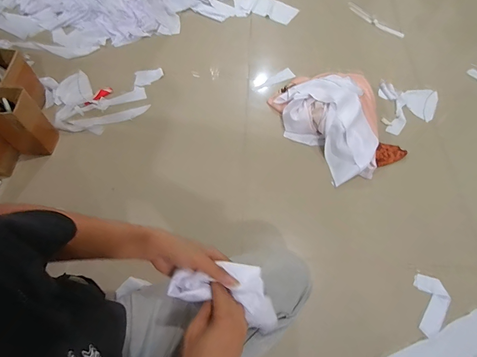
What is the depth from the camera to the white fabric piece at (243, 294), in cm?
44.7
